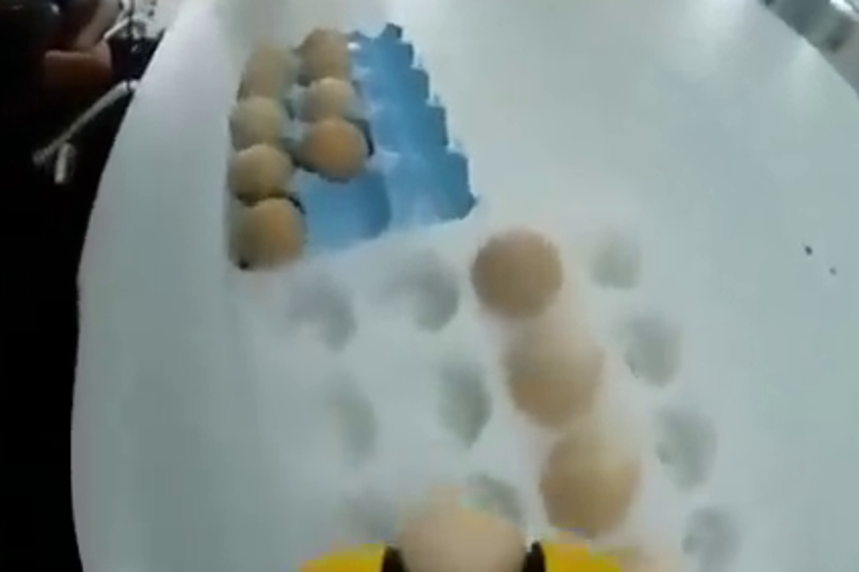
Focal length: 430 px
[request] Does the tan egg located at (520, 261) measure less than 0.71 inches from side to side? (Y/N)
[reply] N
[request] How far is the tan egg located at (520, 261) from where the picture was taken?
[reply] Approximately 7.4 inches
